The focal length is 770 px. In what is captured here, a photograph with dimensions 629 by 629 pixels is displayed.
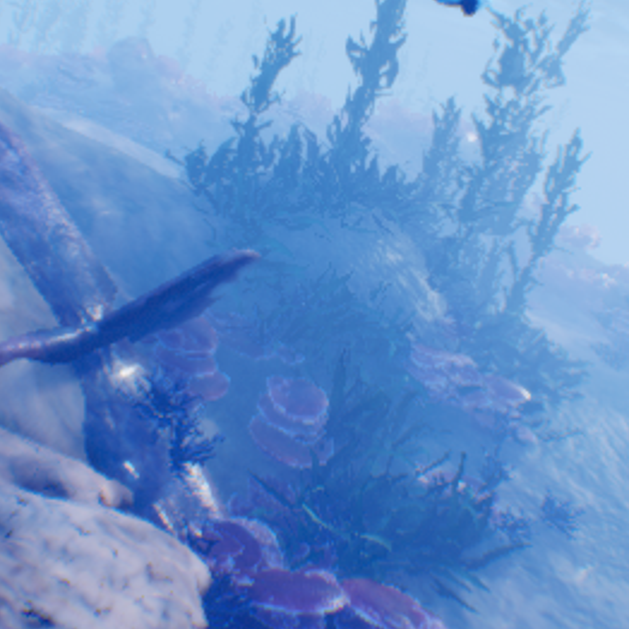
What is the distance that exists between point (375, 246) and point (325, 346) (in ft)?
8.57

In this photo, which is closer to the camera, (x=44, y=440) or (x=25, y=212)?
(x=44, y=440)

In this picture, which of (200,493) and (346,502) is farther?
(346,502)

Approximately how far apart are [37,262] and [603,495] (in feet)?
29.4

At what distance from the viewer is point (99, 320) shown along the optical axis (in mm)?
7449

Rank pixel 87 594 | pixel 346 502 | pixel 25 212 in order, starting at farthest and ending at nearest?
pixel 346 502, pixel 25 212, pixel 87 594

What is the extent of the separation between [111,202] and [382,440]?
505 centimetres

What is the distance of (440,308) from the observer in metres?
14.2

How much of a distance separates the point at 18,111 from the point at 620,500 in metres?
10.6

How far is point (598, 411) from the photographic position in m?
14.2

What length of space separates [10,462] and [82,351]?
1.59 meters

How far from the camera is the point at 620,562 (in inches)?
429

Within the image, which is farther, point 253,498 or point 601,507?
point 601,507

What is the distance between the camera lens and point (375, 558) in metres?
8.42

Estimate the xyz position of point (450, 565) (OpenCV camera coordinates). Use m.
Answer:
(1.47, 2.61, 8.72)

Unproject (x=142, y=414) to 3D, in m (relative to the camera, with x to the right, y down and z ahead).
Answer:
(-1.58, 0.86, 7.41)

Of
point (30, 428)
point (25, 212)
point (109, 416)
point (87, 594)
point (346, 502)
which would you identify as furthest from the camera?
point (346, 502)

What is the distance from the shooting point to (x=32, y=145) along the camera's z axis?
34.7 ft

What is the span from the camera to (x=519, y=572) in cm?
1005

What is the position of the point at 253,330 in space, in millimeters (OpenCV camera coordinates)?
(-859, 145, 11153)

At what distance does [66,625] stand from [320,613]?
10.5ft

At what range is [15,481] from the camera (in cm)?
582

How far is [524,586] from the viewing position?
9888 mm
